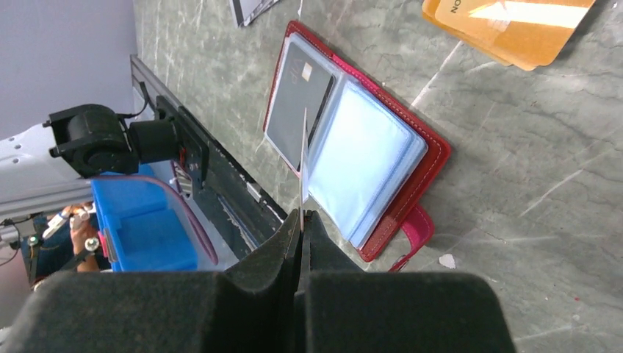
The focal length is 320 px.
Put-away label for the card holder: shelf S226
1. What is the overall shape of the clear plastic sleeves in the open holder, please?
Rectangular, with rounded corners
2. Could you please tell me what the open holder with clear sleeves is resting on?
It is resting on a grey marbled surface.
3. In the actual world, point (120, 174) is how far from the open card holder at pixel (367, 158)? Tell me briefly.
About 0.387 m apart.
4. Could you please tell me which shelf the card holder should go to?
Shelf S226
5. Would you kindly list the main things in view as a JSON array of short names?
["open red card holder", "orange card-like item", "blue bin", "black gripper", "white and black robot arm", "grey marbled surface"]
